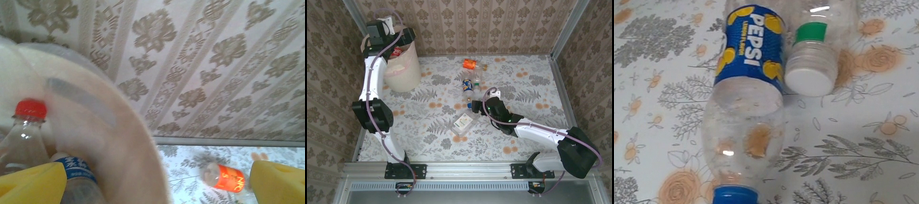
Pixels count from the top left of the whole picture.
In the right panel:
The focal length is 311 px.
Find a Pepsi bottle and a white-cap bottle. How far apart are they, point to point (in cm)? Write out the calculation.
Pepsi bottle: at (743, 102), depth ≈ 21.4 cm
White-cap bottle: at (818, 30), depth ≈ 24.2 cm
Offset across the image ≈ 8.0 cm
Depth offset = 24.2 - 21.4 = 2.8 cm
Total distance = √(offset across the image² + depth offset²) = √(8.0² + 2.8²) = 8.5 cm
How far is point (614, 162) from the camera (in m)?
0.31
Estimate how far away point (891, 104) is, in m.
0.24
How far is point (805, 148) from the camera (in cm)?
24.8
